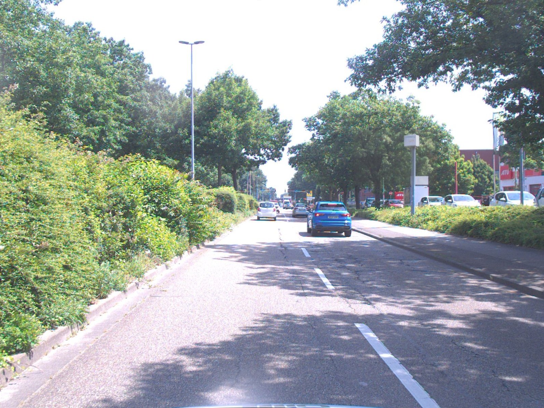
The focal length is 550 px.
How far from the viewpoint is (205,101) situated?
161 feet

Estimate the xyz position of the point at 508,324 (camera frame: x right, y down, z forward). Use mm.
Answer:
(3117, 1509, 7342)

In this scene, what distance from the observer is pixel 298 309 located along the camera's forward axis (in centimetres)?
803

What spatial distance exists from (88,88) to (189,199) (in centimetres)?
1981

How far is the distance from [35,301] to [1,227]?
1.30m

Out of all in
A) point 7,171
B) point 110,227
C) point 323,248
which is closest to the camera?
point 7,171

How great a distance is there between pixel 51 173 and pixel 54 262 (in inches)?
42.2

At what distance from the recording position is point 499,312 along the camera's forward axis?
8.13 meters

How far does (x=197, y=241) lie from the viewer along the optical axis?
1763 centimetres

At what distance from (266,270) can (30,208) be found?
772cm

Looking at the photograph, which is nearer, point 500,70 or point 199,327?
point 199,327

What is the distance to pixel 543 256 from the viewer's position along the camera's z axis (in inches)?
552

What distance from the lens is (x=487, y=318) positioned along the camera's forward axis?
7646mm

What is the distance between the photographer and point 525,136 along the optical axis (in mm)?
18751

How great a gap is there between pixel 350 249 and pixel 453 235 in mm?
5873

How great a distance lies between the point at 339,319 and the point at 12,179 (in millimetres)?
4385

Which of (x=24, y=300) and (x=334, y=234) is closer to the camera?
(x=24, y=300)

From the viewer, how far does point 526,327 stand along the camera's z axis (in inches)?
277

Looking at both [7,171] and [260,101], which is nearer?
[7,171]

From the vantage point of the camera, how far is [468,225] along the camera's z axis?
72.1ft

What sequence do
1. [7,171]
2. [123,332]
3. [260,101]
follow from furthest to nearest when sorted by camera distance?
[260,101] > [123,332] > [7,171]

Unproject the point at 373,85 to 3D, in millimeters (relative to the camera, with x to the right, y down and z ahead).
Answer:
(2978, -3317, 16160)

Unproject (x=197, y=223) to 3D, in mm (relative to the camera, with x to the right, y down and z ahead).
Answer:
(-2186, 535, 16027)
